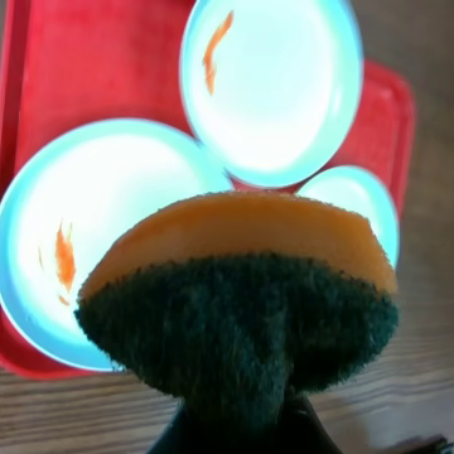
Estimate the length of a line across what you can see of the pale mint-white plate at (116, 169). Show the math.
True size ~ 17.7 cm
Opposite edges: (26, 339), (160, 123)
Size in the image = sqrt((160 - 26)**2 + (339 - 123)**2) = 254 px
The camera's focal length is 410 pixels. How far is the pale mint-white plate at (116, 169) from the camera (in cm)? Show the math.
Distance from the camera = focal length * true size / size in the image = 410 * 17.7 / 254 = 28.6 cm
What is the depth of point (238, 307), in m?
0.062
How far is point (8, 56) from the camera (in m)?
0.255
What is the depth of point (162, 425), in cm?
35.8
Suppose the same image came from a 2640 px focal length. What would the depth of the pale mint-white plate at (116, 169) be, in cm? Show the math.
Distance from the camera = focal length * true size / size in the image = 2640 * 17.7 / 254 = 184.0 cm
